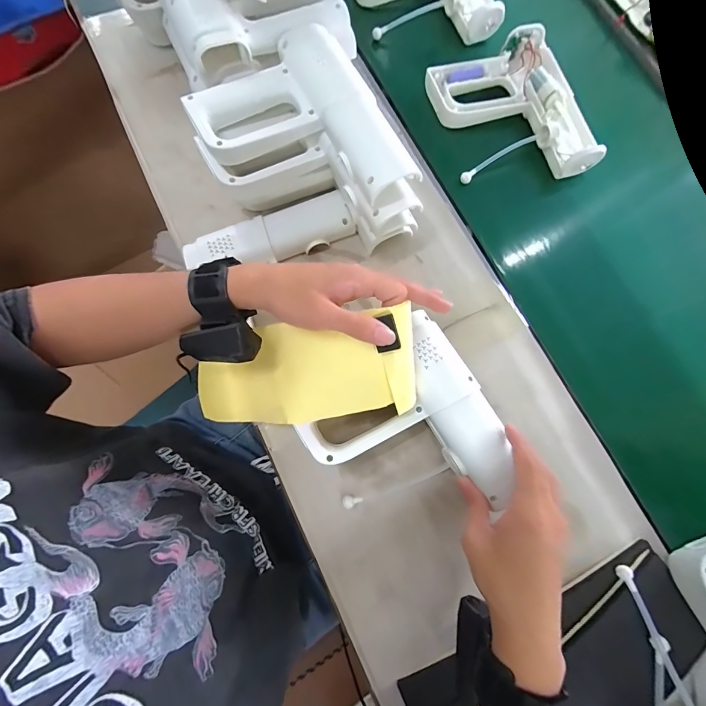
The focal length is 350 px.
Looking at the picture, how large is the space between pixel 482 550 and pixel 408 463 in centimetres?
12.0

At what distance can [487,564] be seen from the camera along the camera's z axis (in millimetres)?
287

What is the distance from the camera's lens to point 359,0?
539 mm

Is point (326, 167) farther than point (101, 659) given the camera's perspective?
Yes

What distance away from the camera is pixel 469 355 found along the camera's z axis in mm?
425

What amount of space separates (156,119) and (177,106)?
0.036 m

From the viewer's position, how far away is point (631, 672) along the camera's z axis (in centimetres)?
33.8

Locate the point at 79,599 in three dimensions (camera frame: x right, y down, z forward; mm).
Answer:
(-171, 154, 220)

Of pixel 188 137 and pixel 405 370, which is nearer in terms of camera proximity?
pixel 405 370

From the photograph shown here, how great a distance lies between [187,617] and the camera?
0.293m

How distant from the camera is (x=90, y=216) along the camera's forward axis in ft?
3.836

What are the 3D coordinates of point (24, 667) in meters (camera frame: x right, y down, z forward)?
(-0.163, 0.156, 0.175)

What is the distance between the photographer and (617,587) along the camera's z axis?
0.354m

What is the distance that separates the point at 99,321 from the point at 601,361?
1.131 m

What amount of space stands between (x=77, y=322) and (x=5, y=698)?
0.252 meters

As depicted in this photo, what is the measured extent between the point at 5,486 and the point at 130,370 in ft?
2.468

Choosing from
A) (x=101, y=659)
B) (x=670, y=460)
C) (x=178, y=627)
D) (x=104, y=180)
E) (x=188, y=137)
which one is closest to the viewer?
(x=101, y=659)

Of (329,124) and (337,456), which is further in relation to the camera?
(329,124)

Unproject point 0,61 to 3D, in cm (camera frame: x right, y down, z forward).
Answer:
(-88.5, -73.4, 88.7)

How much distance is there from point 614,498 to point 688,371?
2.218 ft

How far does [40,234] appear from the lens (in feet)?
3.754

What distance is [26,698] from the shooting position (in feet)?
0.563

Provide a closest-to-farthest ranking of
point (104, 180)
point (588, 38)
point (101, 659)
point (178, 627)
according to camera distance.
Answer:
point (101, 659) → point (178, 627) → point (588, 38) → point (104, 180)
